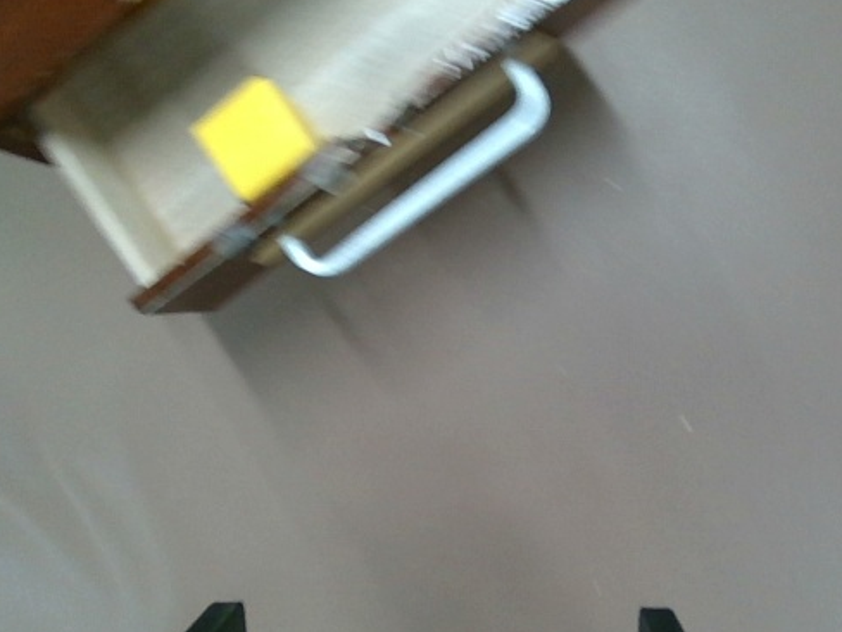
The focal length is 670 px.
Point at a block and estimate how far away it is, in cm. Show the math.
Position in the image: (252, 133)
Edge pixels: (218, 169), (294, 106)
Apparent size = √((294 − 218)² + (169 − 106)²) = 99 px
Physical size ≈ 5.4 cm
Distance = focal length × physical size / apparent size = 670 × 5.4 / 99 = 36.5 cm
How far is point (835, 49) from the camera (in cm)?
47.9
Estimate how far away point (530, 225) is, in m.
0.515
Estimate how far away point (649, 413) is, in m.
0.514
